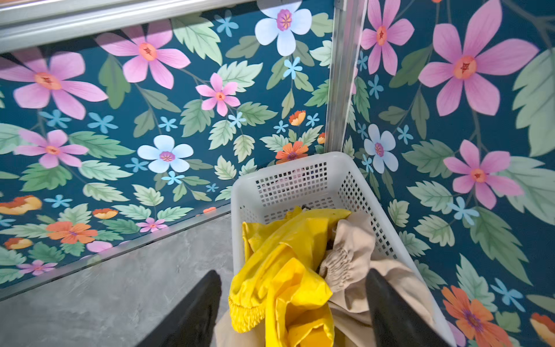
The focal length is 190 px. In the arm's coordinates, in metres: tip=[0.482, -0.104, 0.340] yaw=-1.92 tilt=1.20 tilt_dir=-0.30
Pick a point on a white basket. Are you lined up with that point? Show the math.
White basket: at (321, 181)
Where the gripper would land if lowered vertically: (303, 320)
Gap right in the picture ~ 0.051 m
Gap up in the picture ~ 0.261 m
Picture right, in the arm's axes = (cos(yaw), sin(yaw)) = (cos(-1.92), sin(-1.92)) = (-0.342, -0.940)
Picture up, in the arm's axes = (-sin(yaw), cos(yaw)) = (0.940, -0.342)
Move = gap right * picture right + gap up * picture up = 0.051 * (-0.342, -0.940) + 0.261 * (0.940, -0.342) = (0.228, -0.137) m
Goal = tip + move = (0.482, -0.104) + (0.228, -0.137) = (0.710, -0.241) m
Distance to move = sqrt(0.228**2 + (-0.137)**2) = 0.266 m
Lined up (within 0.02 m)? 0.266 >= 0.02, so no
